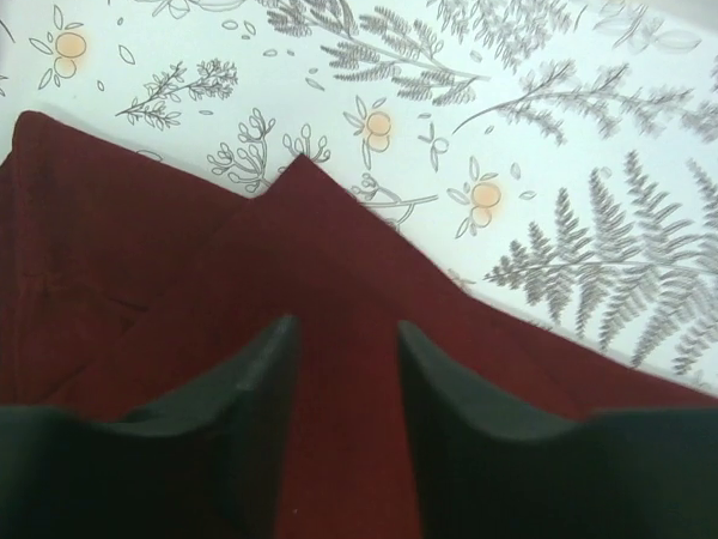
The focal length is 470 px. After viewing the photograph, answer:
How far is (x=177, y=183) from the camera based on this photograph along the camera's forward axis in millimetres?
198

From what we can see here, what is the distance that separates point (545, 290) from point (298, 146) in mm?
128

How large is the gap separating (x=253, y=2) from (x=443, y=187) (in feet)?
0.39

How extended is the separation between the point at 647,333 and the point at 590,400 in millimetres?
41

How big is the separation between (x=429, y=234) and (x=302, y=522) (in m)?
0.14

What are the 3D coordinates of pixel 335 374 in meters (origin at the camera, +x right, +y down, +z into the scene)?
(-0.010, 0.046, 0.205)

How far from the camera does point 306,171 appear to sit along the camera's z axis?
8.08 inches

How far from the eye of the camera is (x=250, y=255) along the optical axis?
0.20m

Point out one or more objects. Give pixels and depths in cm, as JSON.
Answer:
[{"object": "maroon cloth", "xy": [333, 246], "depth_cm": 20.3}]

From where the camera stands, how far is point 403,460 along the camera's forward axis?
20.7 centimetres

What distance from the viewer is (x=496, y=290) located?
21.3cm

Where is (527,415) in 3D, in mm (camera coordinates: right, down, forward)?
(27, 24, 77)

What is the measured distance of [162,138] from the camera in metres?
0.20

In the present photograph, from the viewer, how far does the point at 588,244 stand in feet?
0.71

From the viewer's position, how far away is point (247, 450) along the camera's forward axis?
0.08 meters

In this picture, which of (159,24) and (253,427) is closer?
(253,427)

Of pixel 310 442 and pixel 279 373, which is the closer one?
pixel 279 373

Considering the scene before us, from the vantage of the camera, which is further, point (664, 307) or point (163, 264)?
point (664, 307)
